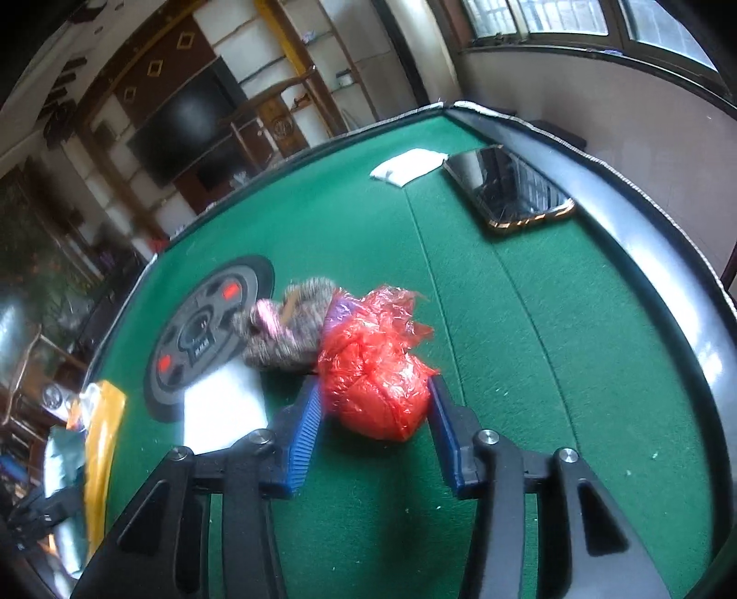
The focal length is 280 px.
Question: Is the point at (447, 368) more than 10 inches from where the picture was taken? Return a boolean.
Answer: false

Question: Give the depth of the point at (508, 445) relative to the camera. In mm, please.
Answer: 68

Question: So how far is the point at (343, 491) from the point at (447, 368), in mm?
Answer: 86

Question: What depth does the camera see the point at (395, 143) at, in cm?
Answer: 41.7

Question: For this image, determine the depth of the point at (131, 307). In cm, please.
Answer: 51.0

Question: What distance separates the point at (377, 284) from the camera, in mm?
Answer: 213

